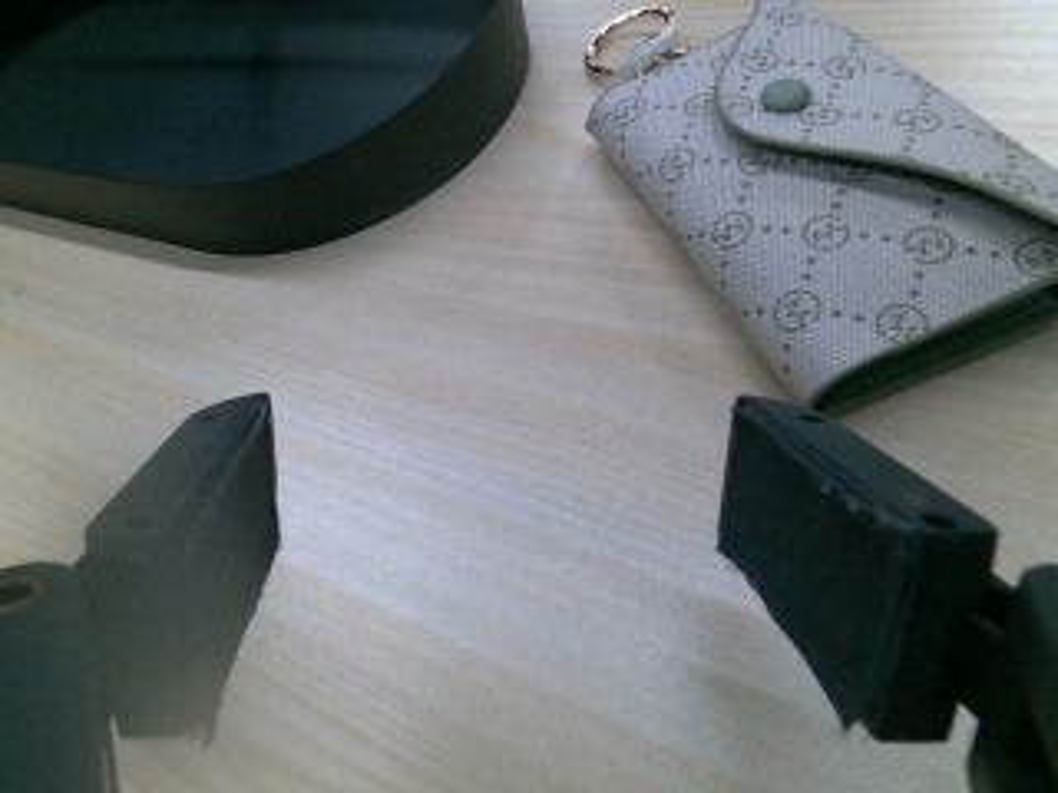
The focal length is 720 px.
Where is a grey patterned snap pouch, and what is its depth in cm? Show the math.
Position in the image: (861, 213)
Opposite edges: (718, 295), (965, 106)
Size in the image = sqrt((965 - 718)**2 + (295 - 106)**2) = 311 px
Real size ~ 6.3 cm
Depth = focal length * real size / size in the image = 720 * 6.3 / 311 = 14.6 cm
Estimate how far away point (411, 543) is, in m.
0.16
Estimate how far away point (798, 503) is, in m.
0.08
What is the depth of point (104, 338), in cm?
22.3
